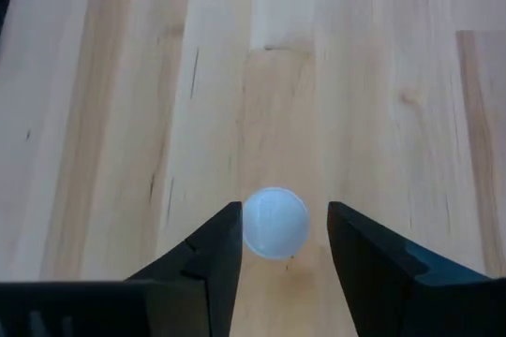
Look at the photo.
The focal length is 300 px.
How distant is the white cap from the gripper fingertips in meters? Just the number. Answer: 0.007
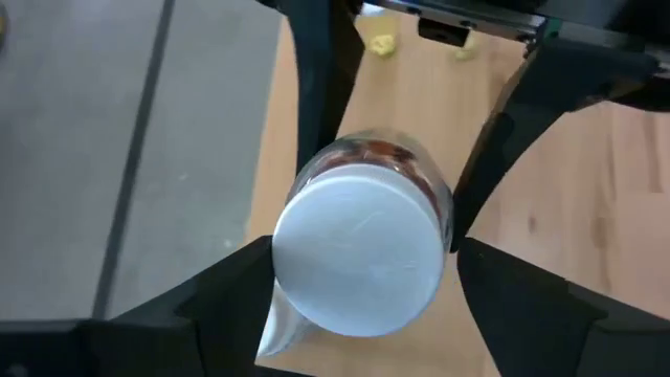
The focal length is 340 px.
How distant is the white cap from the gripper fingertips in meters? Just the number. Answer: 0.017
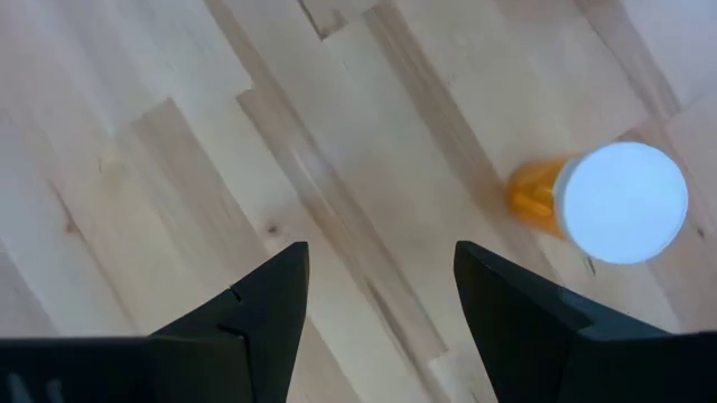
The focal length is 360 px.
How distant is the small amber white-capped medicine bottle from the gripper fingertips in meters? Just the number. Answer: 0.087
